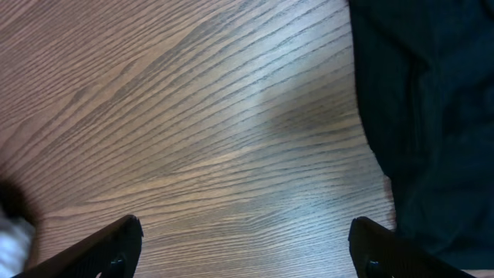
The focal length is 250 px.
Question: Which horizontal and vertical shift centers the end effector on the black garment at (x=424, y=38)?
Answer: right: 12.0 cm / up: 6.2 cm

Question: Determine if the end effector, advanced 20 cm along its pointing direction, would still be short of the black garment at (x=424, y=38). Yes or no?
Answer: no

